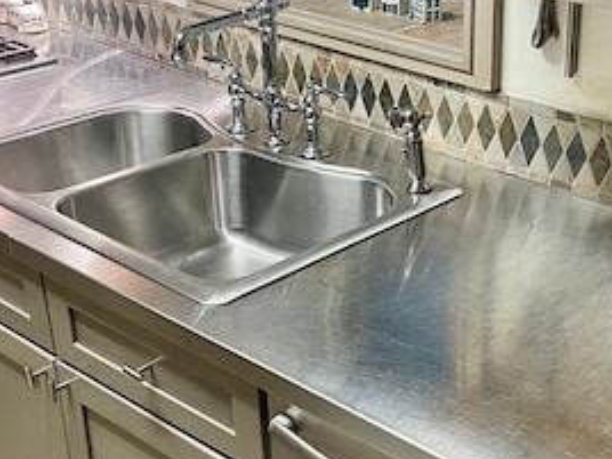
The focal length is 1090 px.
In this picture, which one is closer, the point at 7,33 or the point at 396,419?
the point at 396,419

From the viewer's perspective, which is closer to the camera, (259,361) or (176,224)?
(259,361)

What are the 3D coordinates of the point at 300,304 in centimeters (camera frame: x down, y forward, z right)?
(10, 146, -1)

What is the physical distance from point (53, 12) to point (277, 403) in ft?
5.54

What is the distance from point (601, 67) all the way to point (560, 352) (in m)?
0.53

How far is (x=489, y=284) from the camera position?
4.89ft

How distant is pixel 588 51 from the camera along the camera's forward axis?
1644 mm

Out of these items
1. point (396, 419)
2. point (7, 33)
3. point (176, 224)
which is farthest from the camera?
point (7, 33)

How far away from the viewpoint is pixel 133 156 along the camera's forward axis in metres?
2.23

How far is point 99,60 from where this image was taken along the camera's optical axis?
252 centimetres

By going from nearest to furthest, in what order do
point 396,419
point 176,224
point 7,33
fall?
point 396,419
point 176,224
point 7,33

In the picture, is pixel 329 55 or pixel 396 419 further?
pixel 329 55

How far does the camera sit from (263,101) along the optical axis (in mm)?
2016

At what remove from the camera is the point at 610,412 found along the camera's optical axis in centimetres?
120

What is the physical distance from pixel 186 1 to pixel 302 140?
51 cm

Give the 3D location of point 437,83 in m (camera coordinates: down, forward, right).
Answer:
(-0.25, 1.88, 0.23)

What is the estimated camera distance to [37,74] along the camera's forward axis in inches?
96.2

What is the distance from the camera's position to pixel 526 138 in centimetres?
176

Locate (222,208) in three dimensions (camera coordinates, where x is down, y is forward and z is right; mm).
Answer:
(-38, 2045, -149)

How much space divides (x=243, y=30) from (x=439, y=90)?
520 millimetres

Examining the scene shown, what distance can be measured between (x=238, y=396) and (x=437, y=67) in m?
0.73

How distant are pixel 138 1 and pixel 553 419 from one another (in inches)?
62.8

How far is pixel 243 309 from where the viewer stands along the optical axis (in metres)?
1.45
